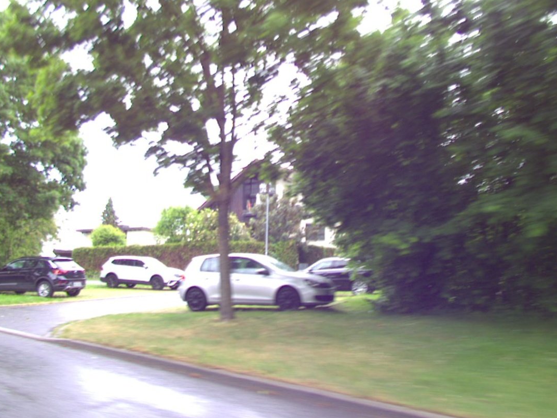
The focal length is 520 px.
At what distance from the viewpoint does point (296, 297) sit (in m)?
12.2

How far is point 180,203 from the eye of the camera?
44675 millimetres

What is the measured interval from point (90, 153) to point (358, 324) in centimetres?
1844

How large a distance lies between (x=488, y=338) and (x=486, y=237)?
15.2 ft

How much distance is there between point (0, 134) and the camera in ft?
64.4

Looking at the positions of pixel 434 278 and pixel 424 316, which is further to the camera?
pixel 434 278

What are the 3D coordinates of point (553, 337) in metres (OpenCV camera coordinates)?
(4.43, 2.01, 8.26)

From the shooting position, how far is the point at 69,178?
2346cm

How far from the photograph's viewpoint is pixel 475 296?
1147cm

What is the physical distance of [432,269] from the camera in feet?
35.9

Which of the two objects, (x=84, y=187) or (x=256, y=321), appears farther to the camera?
(x=84, y=187)

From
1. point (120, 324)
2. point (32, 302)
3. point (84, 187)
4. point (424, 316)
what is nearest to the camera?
point (120, 324)

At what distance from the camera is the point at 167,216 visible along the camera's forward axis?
43.2m

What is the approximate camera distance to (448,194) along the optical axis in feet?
36.7

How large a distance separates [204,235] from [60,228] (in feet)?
44.2

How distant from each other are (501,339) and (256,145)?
212 inches

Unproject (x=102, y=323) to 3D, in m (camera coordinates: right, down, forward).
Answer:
(-3.65, 2.29, 10.50)

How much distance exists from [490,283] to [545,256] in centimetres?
125

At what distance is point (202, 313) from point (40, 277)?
10.4 m

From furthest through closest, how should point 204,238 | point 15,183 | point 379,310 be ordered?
point 204,238, point 15,183, point 379,310

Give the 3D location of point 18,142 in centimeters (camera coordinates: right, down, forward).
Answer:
(-1107, -273, 2222)

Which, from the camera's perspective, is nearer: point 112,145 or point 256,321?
point 256,321

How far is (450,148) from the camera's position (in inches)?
435
